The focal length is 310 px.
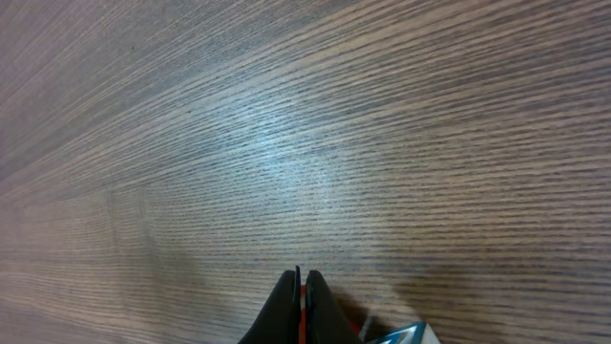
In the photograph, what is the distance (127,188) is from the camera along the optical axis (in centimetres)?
19.7

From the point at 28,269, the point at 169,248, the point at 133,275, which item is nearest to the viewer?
the point at 169,248

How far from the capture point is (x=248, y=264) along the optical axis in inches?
5.90

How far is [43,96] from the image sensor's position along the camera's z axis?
250mm

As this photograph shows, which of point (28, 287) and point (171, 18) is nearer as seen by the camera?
point (171, 18)

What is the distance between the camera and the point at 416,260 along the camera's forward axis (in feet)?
0.362

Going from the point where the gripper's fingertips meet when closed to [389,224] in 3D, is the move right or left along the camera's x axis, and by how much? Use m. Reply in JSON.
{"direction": "right", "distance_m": 0.032}

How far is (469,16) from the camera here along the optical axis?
9.7cm

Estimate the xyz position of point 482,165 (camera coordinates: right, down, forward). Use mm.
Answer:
(57, -2, 98)

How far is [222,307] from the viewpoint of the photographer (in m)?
0.161

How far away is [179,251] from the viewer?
0.175 m

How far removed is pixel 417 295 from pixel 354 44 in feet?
0.312

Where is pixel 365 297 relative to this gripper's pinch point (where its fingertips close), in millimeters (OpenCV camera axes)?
(25, 15, 26)

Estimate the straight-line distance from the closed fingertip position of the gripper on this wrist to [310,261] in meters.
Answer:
0.038

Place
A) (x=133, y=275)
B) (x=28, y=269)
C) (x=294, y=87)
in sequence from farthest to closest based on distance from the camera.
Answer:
(x=28, y=269) → (x=133, y=275) → (x=294, y=87)

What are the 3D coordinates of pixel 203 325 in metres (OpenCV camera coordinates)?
(-0.054, 0.085, 0.169)

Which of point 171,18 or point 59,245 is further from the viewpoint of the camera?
point 59,245

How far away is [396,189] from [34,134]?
12.06 inches

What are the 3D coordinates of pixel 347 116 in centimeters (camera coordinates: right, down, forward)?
(1.8, -2.1, 12.0)

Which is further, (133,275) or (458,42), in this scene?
(133,275)

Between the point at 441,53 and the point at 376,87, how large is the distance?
2.4 centimetres

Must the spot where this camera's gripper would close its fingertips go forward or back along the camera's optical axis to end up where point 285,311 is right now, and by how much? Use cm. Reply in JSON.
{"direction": "back", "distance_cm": 2.8}

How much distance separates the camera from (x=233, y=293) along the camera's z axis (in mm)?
156

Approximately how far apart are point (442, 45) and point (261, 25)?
77 millimetres

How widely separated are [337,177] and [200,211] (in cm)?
8.2

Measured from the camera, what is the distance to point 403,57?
108 mm

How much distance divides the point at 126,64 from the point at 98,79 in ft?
0.109
